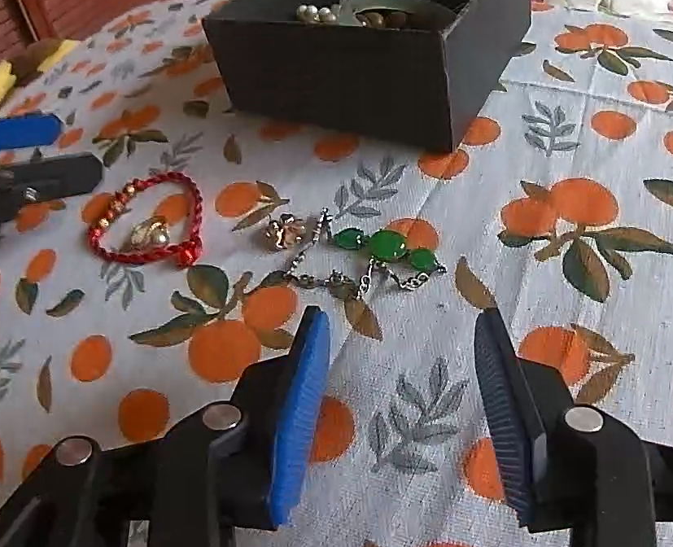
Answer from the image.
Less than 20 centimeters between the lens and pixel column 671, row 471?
Yes

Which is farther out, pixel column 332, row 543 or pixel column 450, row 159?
Pixel column 450, row 159

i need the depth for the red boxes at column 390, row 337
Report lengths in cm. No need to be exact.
No red boxes in this image

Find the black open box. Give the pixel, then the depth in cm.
column 373, row 58, 18 centimeters

